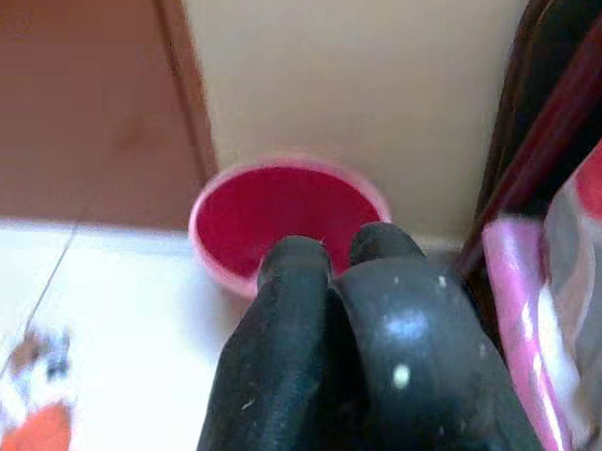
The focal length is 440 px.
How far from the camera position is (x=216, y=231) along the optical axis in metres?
0.675

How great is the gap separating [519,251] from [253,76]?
0.406 m

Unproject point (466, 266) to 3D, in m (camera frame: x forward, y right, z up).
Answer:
(0.643, 0.248, -0.062)

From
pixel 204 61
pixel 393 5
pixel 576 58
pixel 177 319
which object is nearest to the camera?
pixel 576 58

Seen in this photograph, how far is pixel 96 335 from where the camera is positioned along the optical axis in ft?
2.557

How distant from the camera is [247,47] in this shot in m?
0.556

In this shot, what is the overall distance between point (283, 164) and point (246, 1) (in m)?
0.236

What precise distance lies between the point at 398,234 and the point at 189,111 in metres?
0.613

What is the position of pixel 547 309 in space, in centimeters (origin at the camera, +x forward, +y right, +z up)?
(46.5, 27.0, -9.2)

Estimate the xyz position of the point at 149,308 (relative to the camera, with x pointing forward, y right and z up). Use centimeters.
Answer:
(81.7, -28.3, -15.6)

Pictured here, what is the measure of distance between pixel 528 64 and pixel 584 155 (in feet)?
0.382

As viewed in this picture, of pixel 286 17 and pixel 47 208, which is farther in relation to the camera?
pixel 47 208

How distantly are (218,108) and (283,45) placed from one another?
14.9cm

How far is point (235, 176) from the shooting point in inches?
26.26

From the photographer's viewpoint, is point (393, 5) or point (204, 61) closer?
point (393, 5)

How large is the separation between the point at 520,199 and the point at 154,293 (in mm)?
653

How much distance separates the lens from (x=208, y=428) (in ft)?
0.204

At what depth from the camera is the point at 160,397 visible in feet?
2.329

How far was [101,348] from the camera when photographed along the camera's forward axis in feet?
2.509

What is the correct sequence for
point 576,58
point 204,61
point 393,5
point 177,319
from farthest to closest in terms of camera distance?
point 177,319 > point 204,61 > point 393,5 > point 576,58

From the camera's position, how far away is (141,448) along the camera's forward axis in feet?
2.165

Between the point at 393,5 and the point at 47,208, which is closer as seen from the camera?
the point at 393,5

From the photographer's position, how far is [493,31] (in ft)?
1.602
